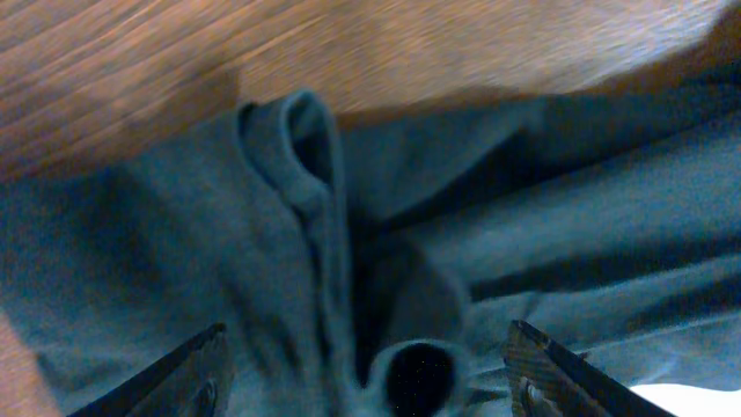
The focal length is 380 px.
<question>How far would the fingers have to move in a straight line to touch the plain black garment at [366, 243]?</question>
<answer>Around 1.8 in to the plain black garment.</answer>
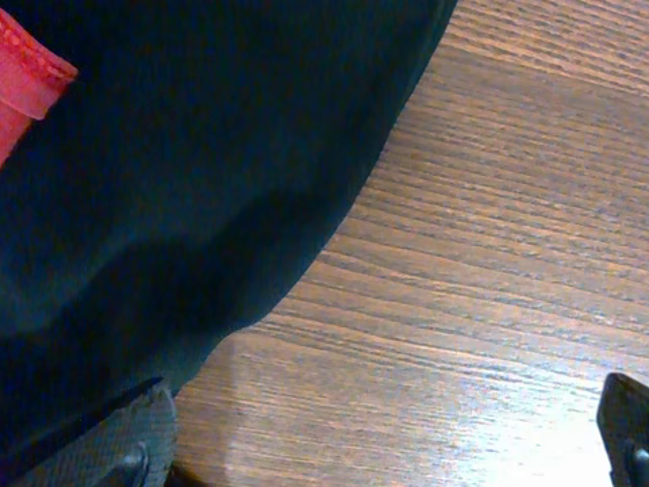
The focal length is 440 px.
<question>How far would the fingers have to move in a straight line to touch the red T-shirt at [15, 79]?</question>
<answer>Around 4.5 in to the red T-shirt.</answer>
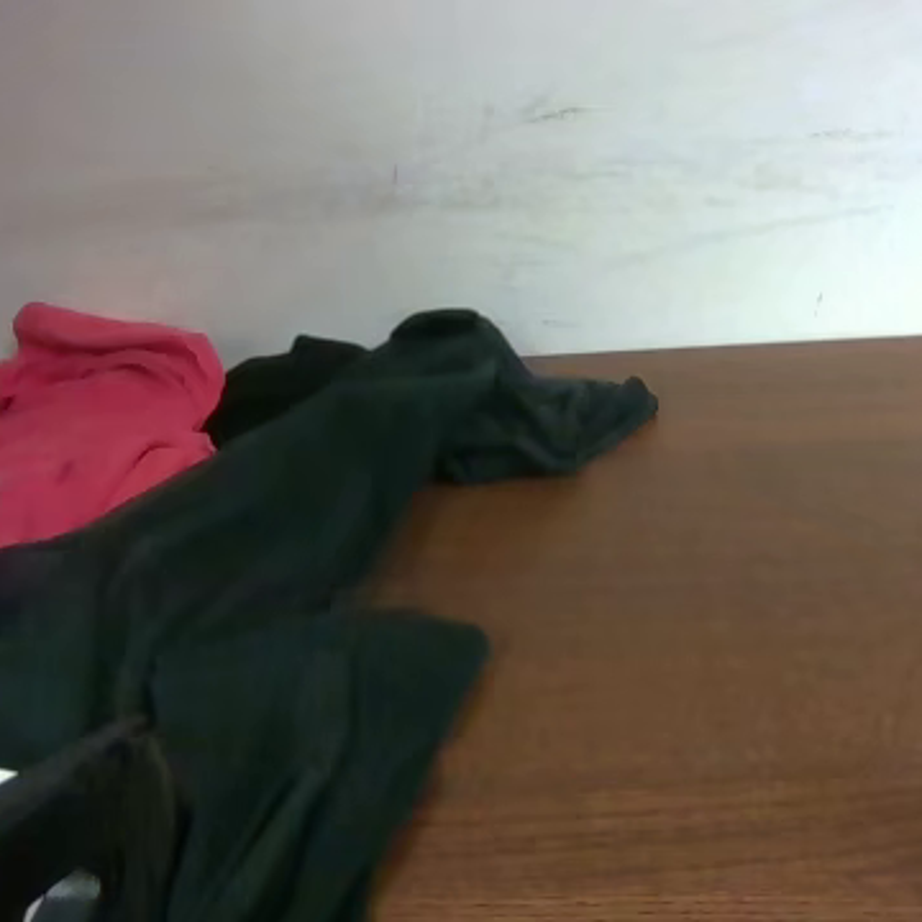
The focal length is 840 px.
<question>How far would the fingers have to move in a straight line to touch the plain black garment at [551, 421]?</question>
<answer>Around 15.2 in to the plain black garment at [551, 421].</answer>
